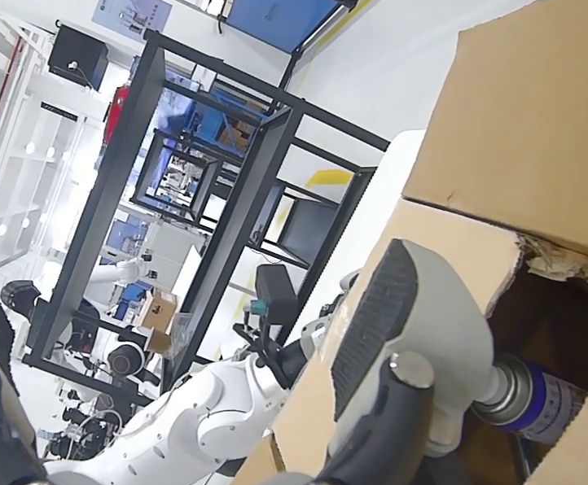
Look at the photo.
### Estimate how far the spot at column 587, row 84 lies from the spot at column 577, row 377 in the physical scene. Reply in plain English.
The actual distance between the spot at column 577, row 377 and the spot at column 587, row 84 is close to 0.217 m.

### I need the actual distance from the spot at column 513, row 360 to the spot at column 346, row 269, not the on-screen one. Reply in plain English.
From the spot at column 513, row 360 to the spot at column 346, row 269 it is 0.452 m.

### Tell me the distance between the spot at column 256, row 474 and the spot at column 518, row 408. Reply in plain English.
The distance separating the spot at column 256, row 474 and the spot at column 518, row 408 is roughly 0.202 m.

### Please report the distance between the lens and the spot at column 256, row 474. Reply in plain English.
The z-distance from the camera to the spot at column 256, row 474 is 0.335 m.

